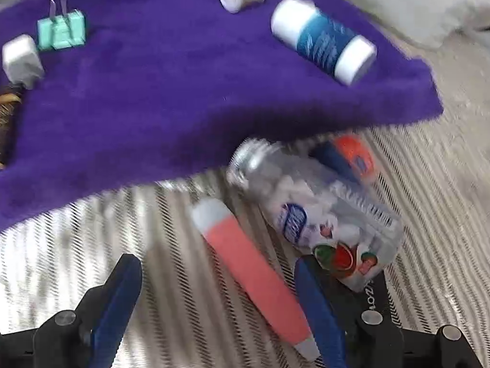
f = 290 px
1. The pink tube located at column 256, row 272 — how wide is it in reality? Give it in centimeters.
Around 1.6 centimeters across.
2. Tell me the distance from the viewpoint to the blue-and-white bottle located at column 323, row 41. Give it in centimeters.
17.5 centimeters or so.
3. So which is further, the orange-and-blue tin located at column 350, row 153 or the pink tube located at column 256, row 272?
The orange-and-blue tin is further away.
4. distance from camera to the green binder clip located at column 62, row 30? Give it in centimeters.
About 19.0 centimeters from the camera.
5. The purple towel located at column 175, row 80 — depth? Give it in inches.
Looks like 7.2 inches.
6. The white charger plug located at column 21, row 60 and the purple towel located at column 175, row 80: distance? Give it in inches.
The distance is about 4.5 inches.
